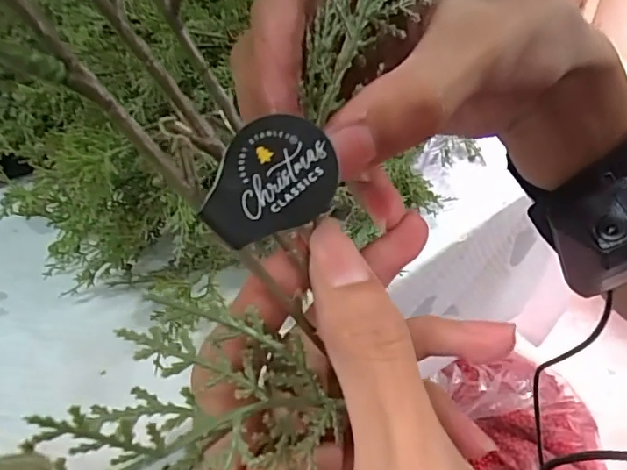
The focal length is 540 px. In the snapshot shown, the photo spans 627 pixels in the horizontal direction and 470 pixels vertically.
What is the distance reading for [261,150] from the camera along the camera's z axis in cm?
11.5

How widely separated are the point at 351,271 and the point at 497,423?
31.93 inches

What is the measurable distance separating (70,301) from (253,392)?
36.9 cm

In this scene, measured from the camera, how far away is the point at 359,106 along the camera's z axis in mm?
132

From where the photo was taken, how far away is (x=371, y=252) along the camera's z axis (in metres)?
0.15

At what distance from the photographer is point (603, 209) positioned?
21.1 centimetres

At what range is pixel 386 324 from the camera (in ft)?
0.40

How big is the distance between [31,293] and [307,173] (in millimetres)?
419

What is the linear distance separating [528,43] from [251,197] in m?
0.10

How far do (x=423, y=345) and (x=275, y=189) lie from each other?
0.07m

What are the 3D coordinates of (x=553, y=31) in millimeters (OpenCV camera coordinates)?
(73, -62, 165)

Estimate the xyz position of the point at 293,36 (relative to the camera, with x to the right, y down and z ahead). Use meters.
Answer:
(-0.005, -0.052, 0.142)

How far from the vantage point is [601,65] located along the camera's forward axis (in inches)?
7.53

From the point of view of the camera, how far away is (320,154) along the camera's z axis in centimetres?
11.7

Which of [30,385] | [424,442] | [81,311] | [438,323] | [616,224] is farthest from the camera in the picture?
[81,311]

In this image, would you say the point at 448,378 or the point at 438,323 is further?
the point at 448,378

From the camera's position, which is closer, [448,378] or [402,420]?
[402,420]

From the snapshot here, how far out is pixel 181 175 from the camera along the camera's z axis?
42.5cm

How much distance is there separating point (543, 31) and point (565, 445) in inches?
31.69

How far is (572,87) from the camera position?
195 millimetres

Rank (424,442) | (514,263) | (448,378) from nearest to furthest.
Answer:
(424,442), (514,263), (448,378)

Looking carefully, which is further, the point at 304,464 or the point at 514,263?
the point at 514,263

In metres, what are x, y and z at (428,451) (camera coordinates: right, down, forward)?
(0.024, 0.045, 0.112)
